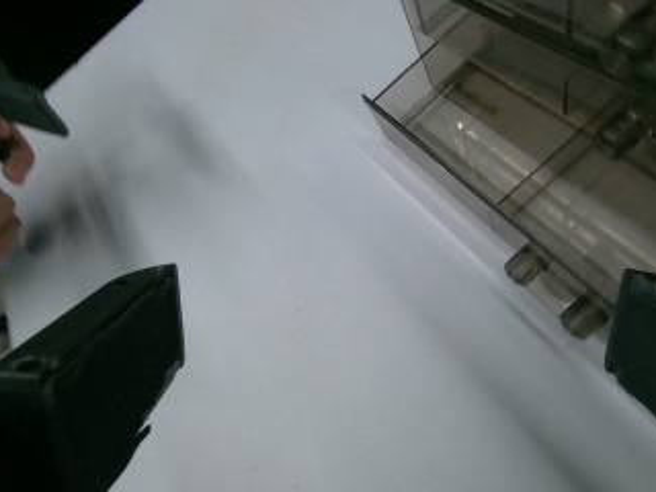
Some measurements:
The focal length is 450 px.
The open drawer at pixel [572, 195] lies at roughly 172 mm from the camera.
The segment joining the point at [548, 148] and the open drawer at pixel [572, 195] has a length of 24 mm.
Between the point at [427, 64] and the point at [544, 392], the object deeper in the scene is the point at [427, 64].
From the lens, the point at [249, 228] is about 248 mm away.
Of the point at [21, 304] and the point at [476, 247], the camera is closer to the point at [476, 247].
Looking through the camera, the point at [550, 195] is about 176 mm away.
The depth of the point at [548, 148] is 183 mm.
